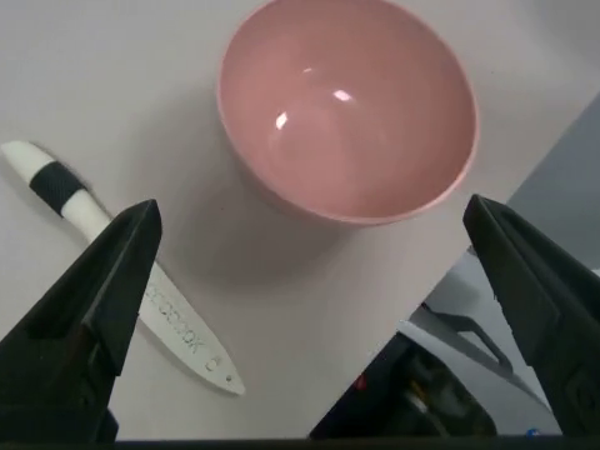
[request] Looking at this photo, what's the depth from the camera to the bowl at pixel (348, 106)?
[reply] About 28.9 cm
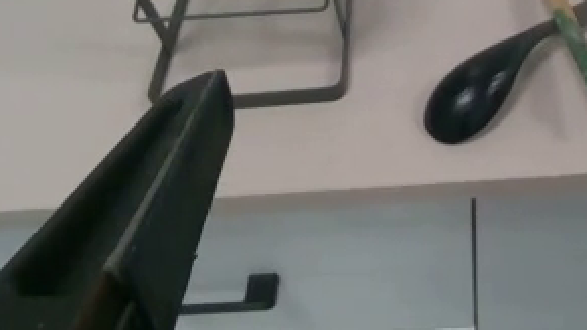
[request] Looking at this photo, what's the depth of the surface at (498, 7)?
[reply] About 39.4 cm
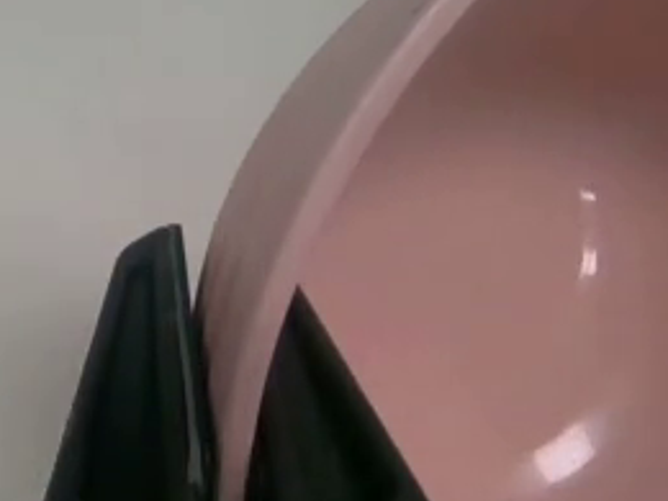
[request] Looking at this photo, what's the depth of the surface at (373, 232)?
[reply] About 14.8 cm
